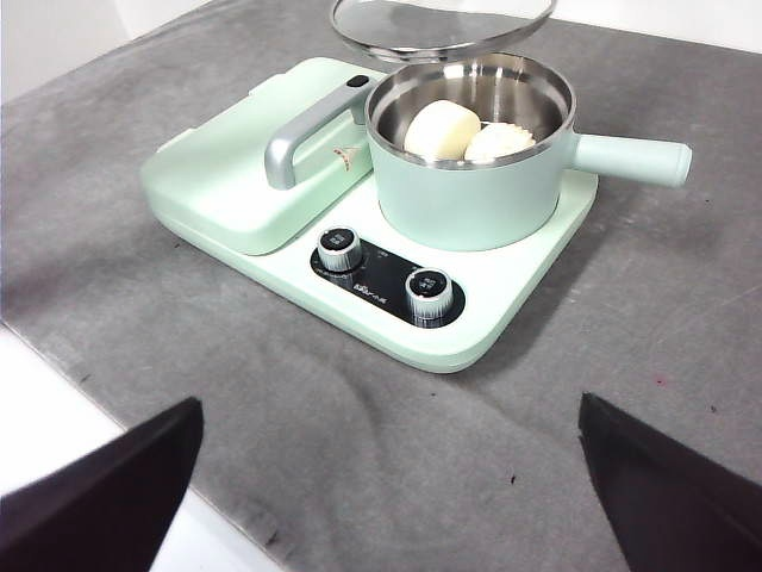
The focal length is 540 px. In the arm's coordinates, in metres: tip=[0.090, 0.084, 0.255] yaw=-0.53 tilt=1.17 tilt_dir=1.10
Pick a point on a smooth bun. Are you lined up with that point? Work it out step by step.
Smooth bun: at (441, 130)
Where the gripper would land if lowered vertically: below the picture
Offset right in the picture ~ 0.024 m
Offset up in the picture ~ 0.312 m
Picture right, in the arm's axes = (cos(yaw), sin(yaw)) = (cos(-0.53), sin(-0.53)) = (0.863, -0.506)
Picture up, in the arm's axes = (-sin(yaw), cos(yaw)) = (0.506, 0.863)
Move = offset right * picture right + offset up * picture up = 0.024 * (0.863, -0.506) + 0.312 * (0.506, 0.863) = (0.179, 0.257) m
Goal = tip + move = (0.090, 0.084) + (0.179, 0.257) = (0.269, 0.341) m
Length of the move = sqrt(0.179**2 + 0.257**2) = 0.313 m
Lined up (within 0.02 m)? 0.313 >= 0.02, so no
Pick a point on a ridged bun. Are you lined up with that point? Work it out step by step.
Ridged bun: at (498, 142)
Where the gripper would land if lowered vertically: below the picture
Offset right in the picture ~ 0.064 m
Offset up in the picture ~ 0.290 m
Picture right, in the arm's axes = (cos(yaw), sin(yaw)) = (cos(-0.53), sin(-0.53)) = (0.863, -0.506)
Picture up, in the arm's axes = (-sin(yaw), cos(yaw)) = (0.506, 0.863)
Move = offset right * picture right + offset up * picture up = 0.064 * (0.863, -0.506) + 0.290 * (0.506, 0.863) = (0.202, 0.218) m
Goal = tip + move = (0.090, 0.084) + (0.202, 0.218) = (0.292, 0.302) m
Length of the move = sqrt(0.202**2 + 0.218**2) = 0.297 m
Lined up (within 0.02 m)? 0.297 >= 0.02, so no
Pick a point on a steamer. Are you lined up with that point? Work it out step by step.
Steamer: at (476, 178)
Where the gripper would land if lowered vertically: below the picture
Offset right in the picture ~ 0.043 m
Offset up in the picture ~ 0.244 m
Picture right, in the arm's axes = (cos(yaw), sin(yaw)) = (cos(-0.53), sin(-0.53)) = (0.863, -0.506)
Picture up, in the arm's axes = (-sin(yaw), cos(yaw)) = (0.506, 0.863)
Move = offset right * picture right + offset up * picture up = 0.043 * (0.863, -0.506) + 0.244 * (0.506, 0.863) = (0.161, 0.189) m
Goal = tip + move = (0.090, 0.084) + (0.161, 0.189) = (0.251, 0.273) m
Length of the move = sqrt(0.161**2 + 0.189**2) = 0.248 m
Lined up (within 0.02 m)? 0.248 >= 0.02, so no
